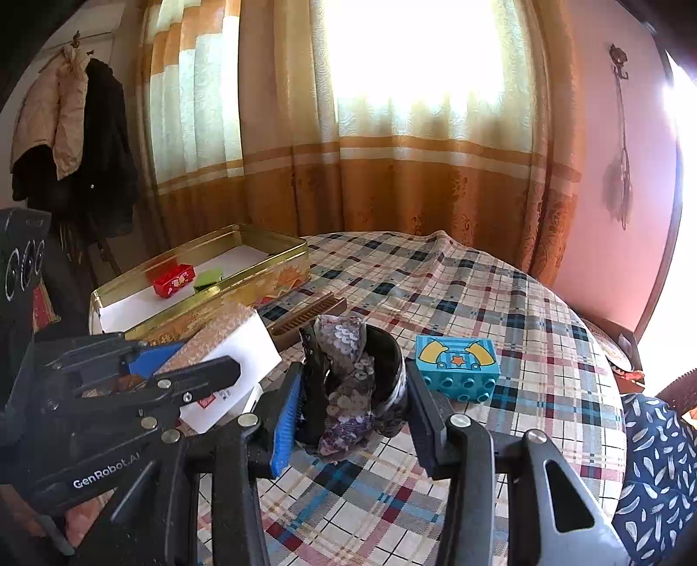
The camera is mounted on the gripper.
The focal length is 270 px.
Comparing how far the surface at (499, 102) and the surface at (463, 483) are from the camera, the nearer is the surface at (463, 483).
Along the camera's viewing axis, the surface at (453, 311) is 28 centimetres out.
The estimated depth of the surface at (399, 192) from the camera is 65 centimetres.
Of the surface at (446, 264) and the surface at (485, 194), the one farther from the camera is the surface at (485, 194).
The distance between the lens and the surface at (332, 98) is 58 centimetres.
